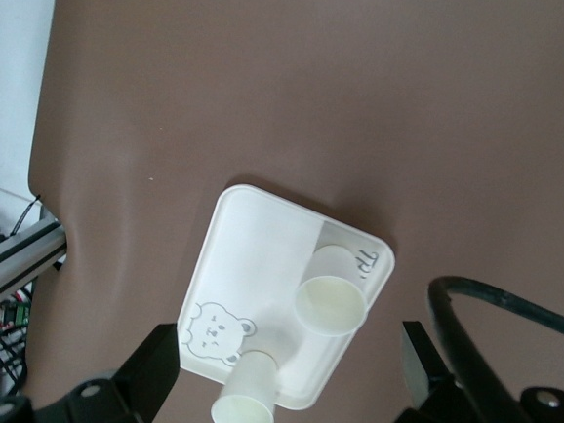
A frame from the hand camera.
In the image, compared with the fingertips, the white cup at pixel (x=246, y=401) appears lower.
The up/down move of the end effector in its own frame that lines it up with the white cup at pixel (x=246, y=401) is 22.0 centimetres down.
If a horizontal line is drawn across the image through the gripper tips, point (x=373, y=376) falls below it.
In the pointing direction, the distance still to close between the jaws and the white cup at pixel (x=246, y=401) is 25.6 centimetres.
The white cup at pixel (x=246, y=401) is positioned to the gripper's left.
